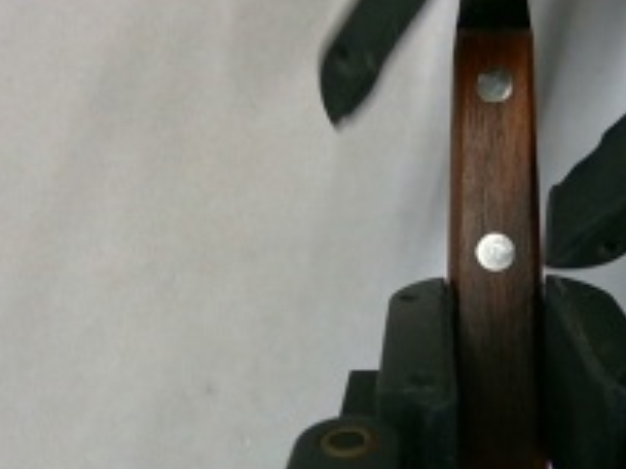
depth at the point at (x=47, y=418): 0.155 meters
the point at (x=66, y=208) depth: 0.160 meters
range the point at (x=180, y=430) to the point at (x=531, y=106): 0.105 meters
the point at (x=66, y=208)–the riveted brown wooden handle at pixel (x=498, y=300) distance: 0.108 meters
depth of the point at (x=180, y=430): 0.151 meters
